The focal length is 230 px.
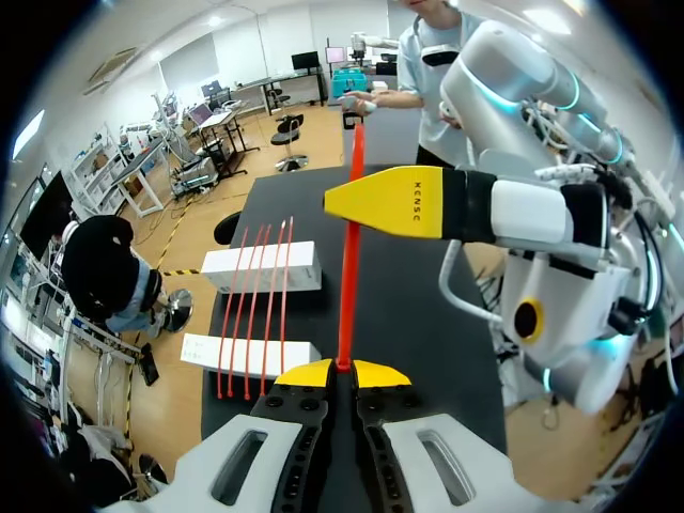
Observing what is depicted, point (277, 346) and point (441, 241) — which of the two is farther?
point (441, 241)

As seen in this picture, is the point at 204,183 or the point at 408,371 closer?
the point at 408,371

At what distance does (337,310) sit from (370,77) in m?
2.831

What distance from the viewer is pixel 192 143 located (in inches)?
131.22

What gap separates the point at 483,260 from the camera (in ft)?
4.781

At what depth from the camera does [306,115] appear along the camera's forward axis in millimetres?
3290

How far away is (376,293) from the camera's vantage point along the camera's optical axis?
1.721 ft

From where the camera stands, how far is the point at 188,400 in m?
1.016

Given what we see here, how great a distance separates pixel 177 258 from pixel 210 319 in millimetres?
835

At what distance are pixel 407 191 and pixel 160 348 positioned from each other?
1.961 metres

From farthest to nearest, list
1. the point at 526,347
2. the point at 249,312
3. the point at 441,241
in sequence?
1. the point at 441,241
2. the point at 249,312
3. the point at 526,347

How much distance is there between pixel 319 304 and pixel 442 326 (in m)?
0.290

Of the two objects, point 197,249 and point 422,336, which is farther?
point 197,249

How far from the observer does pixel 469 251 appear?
4.997 ft

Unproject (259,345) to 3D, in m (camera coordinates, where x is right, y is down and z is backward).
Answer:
(-0.154, 0.143, -0.359)

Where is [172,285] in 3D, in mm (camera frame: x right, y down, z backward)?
(-1507, 187, -1529)

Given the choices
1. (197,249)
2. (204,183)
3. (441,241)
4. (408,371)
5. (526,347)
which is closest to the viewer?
(526,347)

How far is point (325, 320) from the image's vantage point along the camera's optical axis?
1.623 feet

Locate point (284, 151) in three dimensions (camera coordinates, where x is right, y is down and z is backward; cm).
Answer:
(-80.3, -146.4, -259.4)

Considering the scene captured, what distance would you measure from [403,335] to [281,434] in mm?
452

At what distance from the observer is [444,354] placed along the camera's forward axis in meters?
0.428

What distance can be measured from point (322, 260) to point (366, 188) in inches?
20.11

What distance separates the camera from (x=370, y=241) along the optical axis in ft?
2.014
